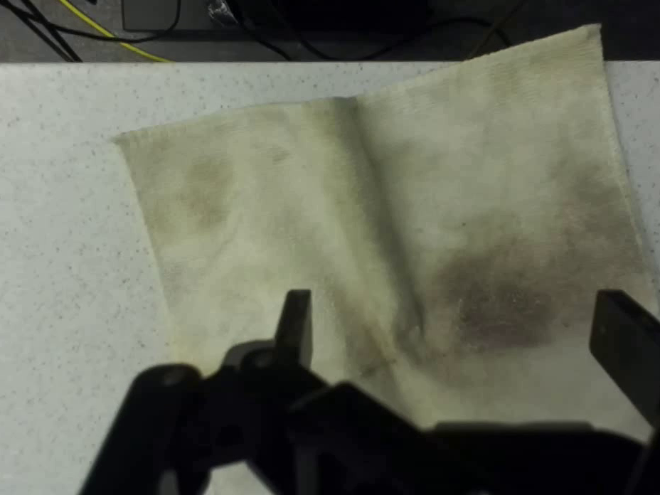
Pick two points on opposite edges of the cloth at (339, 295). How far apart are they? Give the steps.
True size ~ 26.5 cm
Opposite edges: (171, 334), (635, 227)
Apparent size = sqrt((635 - 171)**2 + (334 - 227)**2) = 476 px
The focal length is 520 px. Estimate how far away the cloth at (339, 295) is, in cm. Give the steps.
Distance = focal length * true size / apparent size = 520 * 26.5 / 476 = 28.9 cm
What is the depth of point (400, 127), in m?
0.28
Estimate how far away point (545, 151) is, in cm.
28.1
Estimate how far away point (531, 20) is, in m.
1.13
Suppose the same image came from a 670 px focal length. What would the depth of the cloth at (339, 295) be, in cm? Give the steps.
Distance = focal length * true size / apparent size = 670 * 26.5 / 476 = 37.3 cm
